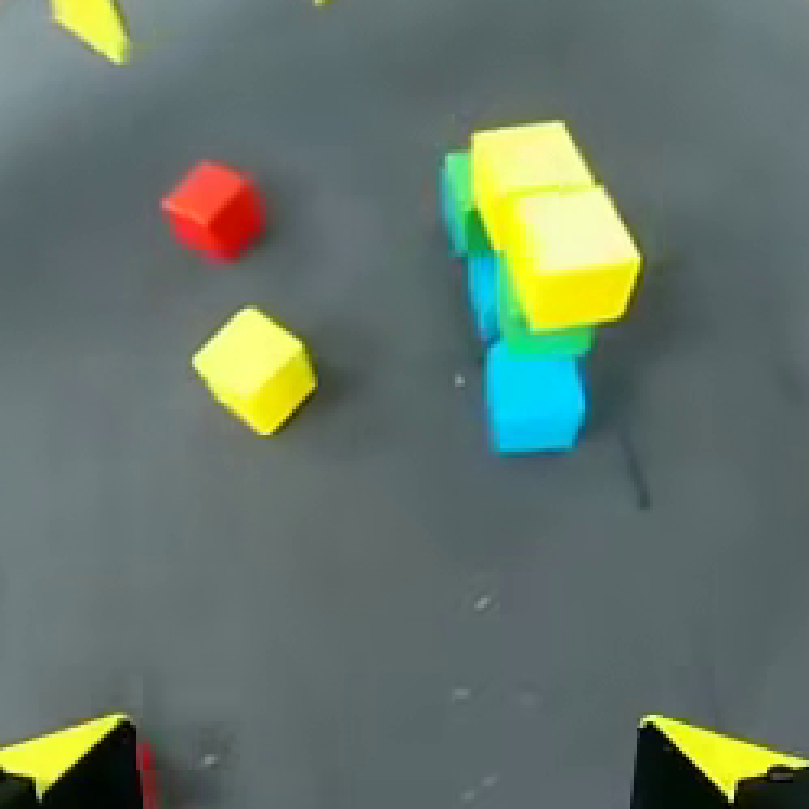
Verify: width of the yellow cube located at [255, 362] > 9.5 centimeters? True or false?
false

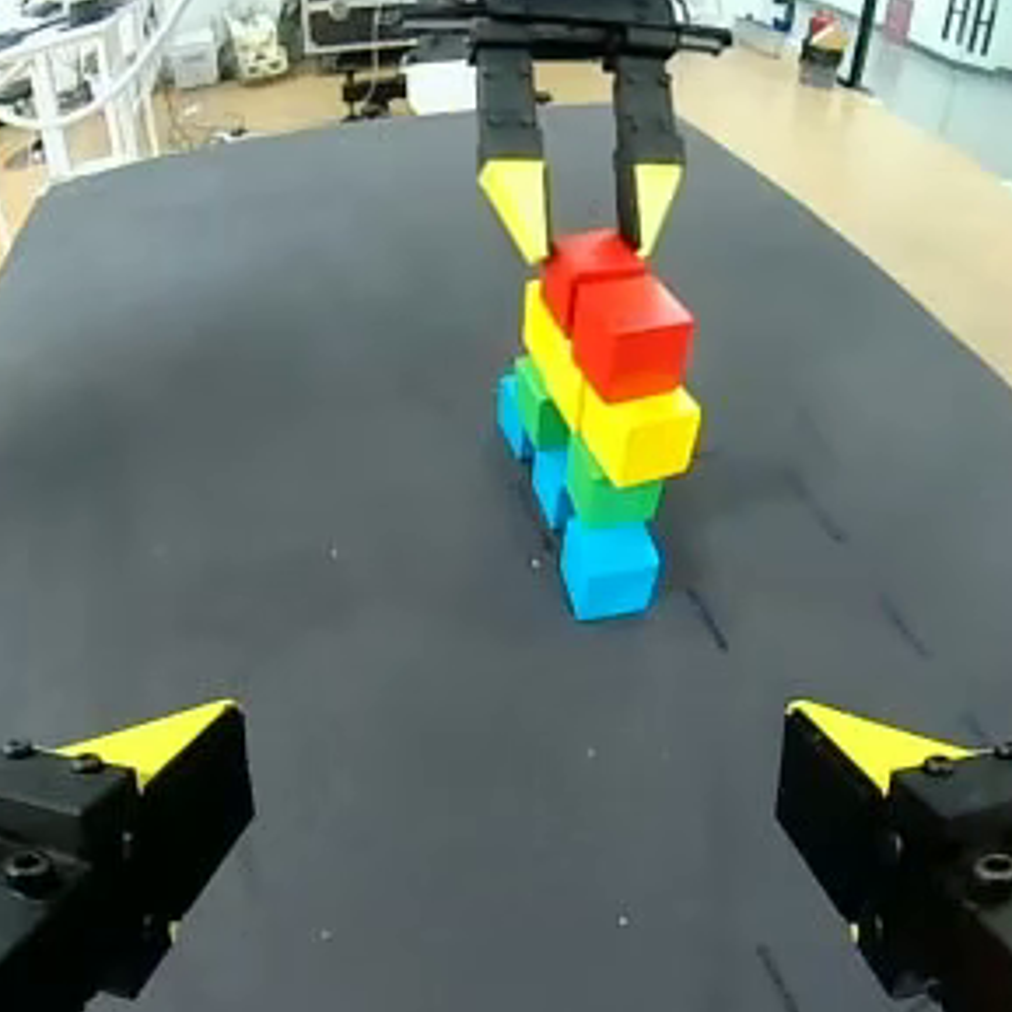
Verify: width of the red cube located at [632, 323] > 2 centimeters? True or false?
true

